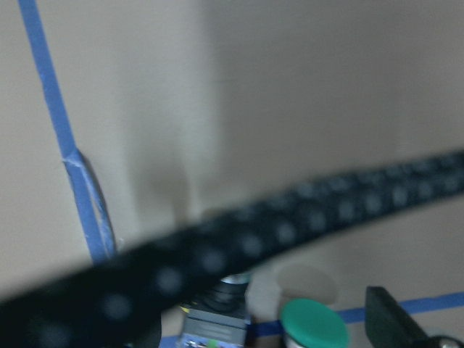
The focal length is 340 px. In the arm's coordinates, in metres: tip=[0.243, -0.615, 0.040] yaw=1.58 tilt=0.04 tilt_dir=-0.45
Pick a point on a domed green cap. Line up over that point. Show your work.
Domed green cap: at (312, 324)
Where the gripper would land: (256, 258)
Gap right in the image ≈ 0.029 m
Gap up in the image ≈ -0.030 m
Image right, in the arm's axes = (cos(yaw), sin(yaw)) = (cos(1.58), sin(1.58)) = (-0.009, 1.000)
Image up, in the arm's axes = (-sin(yaw), cos(yaw)) = (-1.000, -0.009)
Move = gap right × image right + gap up × image up = 0.029 × (-0.009, 1.000) + (-0.030) × (-1.000, -0.009) = (0.030, 0.029) m
Goal = tip + move = (0.243, -0.615) + (0.030, 0.029) = (0.273, -0.586) m
Distance to move = √(0.030² + 0.029²) = 0.042 m
Lined up to begin with (within 0.02 m)? 0.042 ≥ 0.02, so no
